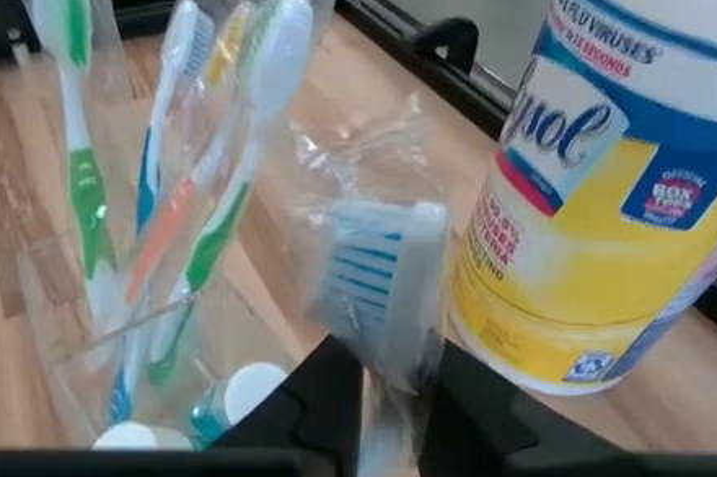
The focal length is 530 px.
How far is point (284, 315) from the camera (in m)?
0.29
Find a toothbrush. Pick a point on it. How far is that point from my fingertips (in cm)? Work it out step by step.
Where the fingertips would meet: at (383, 342), depth: about 10.9 cm
Toothbrush: at (189, 33), depth: about 21.0 cm
Forward = object depth - fingertip depth = 21.0 - 10.9 = 10.1 cm
Right of the fingertips: about -6.7 cm
Down from the fingertips: about -10.6 cm
Distance = sqrt(forward^2 + right^2 + down^2) = sqrt(10.1^2 + (-6.7)^2 + (-10.6)^2) = 16.1 cm
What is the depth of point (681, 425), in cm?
26.4
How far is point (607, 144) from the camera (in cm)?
17.4
